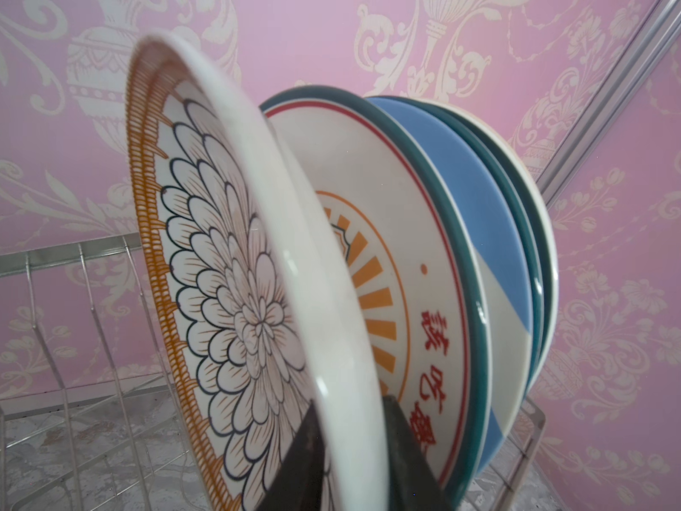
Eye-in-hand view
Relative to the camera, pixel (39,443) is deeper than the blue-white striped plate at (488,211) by 27 centimetres.
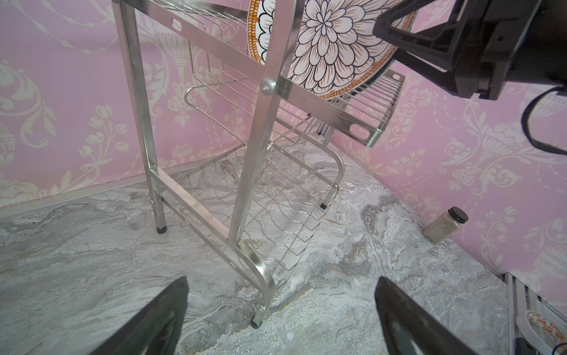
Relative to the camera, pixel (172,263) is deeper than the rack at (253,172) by 17 centimetres.
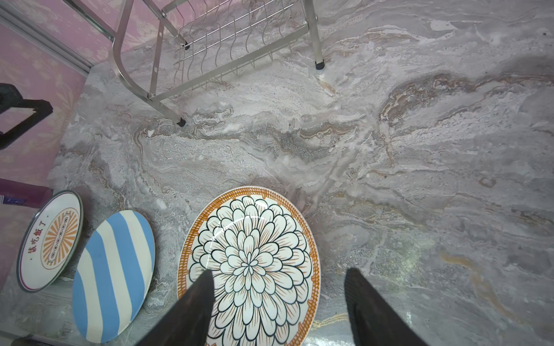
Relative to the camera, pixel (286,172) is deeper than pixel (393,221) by 7 centimetres.
